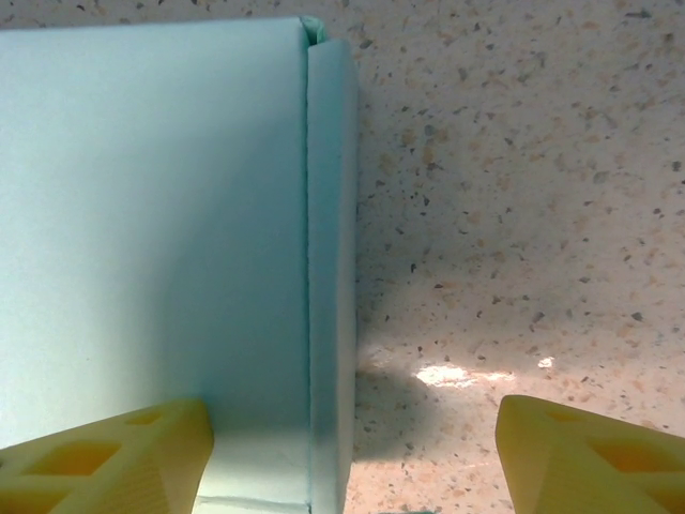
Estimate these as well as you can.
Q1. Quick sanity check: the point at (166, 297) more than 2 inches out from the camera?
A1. yes

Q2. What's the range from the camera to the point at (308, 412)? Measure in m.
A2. 0.092 metres

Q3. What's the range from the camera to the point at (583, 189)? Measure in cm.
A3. 10.8 centimetres

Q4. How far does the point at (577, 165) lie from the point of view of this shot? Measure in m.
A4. 0.107 metres

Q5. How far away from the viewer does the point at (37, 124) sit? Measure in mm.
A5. 88 millimetres

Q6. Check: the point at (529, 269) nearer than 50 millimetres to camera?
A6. no

